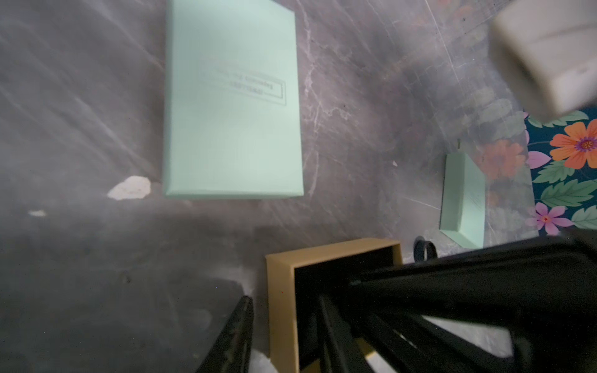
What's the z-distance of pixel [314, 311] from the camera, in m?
0.100
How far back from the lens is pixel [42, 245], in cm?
6.6
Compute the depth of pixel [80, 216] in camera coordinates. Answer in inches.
2.8
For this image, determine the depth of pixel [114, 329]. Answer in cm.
7.3
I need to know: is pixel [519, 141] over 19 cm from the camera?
Yep.
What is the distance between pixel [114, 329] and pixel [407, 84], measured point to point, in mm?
249
